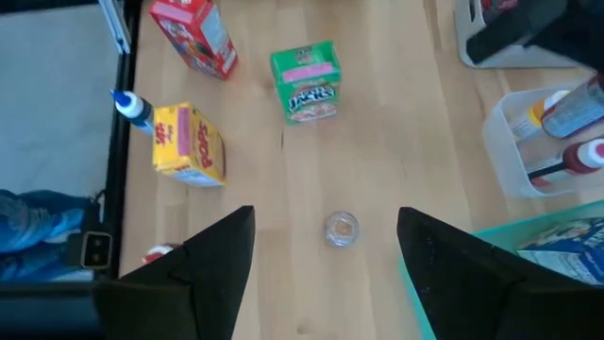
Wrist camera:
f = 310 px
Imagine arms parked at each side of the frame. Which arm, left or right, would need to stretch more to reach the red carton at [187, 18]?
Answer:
right
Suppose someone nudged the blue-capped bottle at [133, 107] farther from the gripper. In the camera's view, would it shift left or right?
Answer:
left
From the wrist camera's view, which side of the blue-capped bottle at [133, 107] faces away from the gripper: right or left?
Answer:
left
